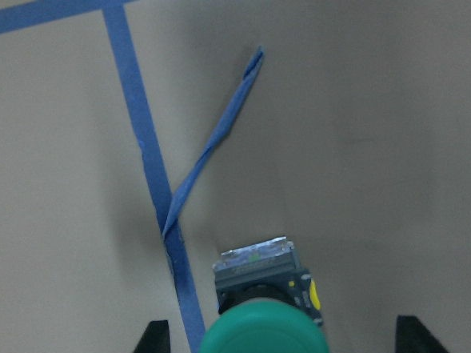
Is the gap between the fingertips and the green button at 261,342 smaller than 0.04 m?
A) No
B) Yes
A
